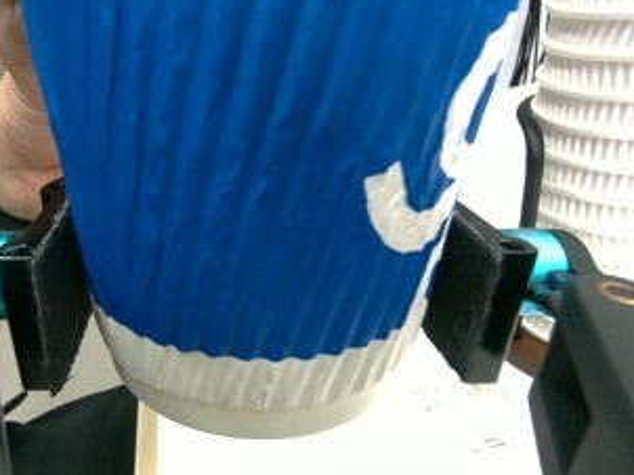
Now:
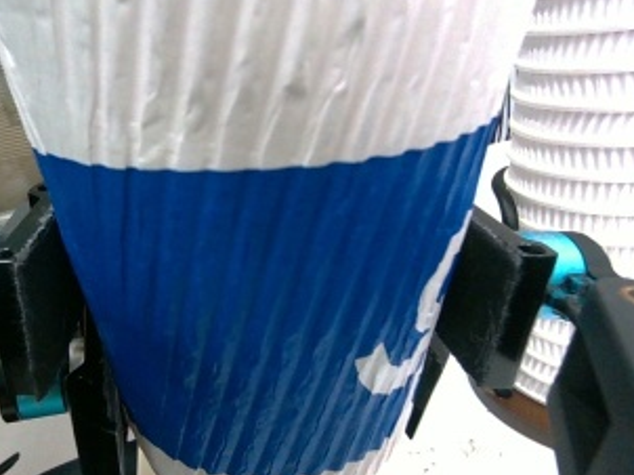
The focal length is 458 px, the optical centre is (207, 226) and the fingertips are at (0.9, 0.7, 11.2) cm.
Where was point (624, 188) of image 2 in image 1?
out of view
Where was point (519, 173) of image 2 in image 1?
[548, 97]
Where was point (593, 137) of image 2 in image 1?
[627, 50]
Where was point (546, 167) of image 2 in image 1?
[578, 87]
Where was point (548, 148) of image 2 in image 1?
[581, 66]
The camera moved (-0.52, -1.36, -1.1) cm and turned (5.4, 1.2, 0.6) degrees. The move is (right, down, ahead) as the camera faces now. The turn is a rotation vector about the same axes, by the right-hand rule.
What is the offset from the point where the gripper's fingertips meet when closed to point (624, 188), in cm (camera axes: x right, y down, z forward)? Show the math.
Match in image 1: out of view, so can't triangulate
Depth by eye ≈ 18.5 cm
Right of the camera ≈ 17.0 cm
Down from the camera ≈ -1.6 cm
From the fingertips = (right, down, depth) − fingertips = (17.0, -1.6, 18.5) − (0.9, 0.7, 11.2) = (16.1, -2.3, 7.3) cm
If I closed now, would that point be between the fingertips? no
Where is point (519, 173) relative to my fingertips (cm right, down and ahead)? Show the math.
Match in image 1: (548, 97)
Lens distortion: small
Without the rotation = (548, 97) rotated by (-5.4, -1.2, -0.6) degrees = (525, 141)
Shift in y = 141 − 173 = -32 px
Pixels from centre = 141 − 226 = -85 px
Depth = (focal length × move down − pixels from centre × move ahead) ÷ shift = (458 × (-1.36) − (-85) × (-1.1)) ÷ (-32) = (-622.88 − 93.5) ÷ (-32) = -716.38 ÷ (-32) = 22.4 cm
Right of the camera = (x − centre x) × depth ÷ focal length = (519 − 207) × 22.4 ÷ 458 = 15.3 cm
Down from the camera = (y − centre y) × depth ÷ focal length = (173 − 226) × 22.4 ÷ 458 = -2.6 cm
From the fingertips = (right, down, depth) − fingertips = (15.3, -2.6, 22.4) − (0.9, 0.7, 11.2) = (14.4, -3.3, 11.2) cm
If I closed now, would that point be between the fingertips? no
